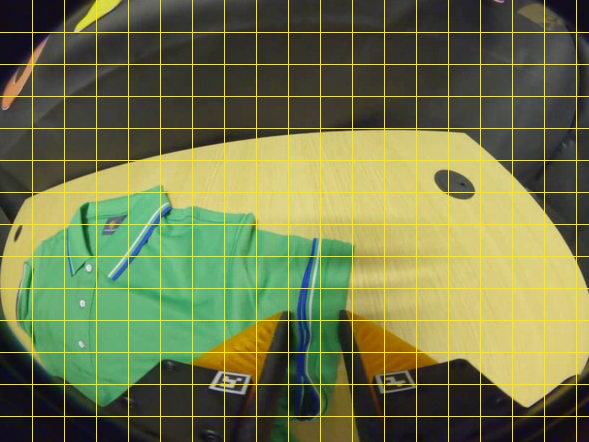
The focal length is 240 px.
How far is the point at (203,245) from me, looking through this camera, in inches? about 7.5 inches
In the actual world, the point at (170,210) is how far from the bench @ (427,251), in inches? about 10.1 inches
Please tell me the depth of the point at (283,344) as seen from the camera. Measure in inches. about 4.2 inches
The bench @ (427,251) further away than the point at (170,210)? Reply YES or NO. NO
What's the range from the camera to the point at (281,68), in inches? about 9.2 inches
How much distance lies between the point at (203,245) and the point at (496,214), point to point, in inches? about 12.1 inches
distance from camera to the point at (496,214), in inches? about 7.4 inches
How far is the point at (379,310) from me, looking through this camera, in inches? about 5.6 inches
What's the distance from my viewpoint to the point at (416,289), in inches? about 5.9 inches
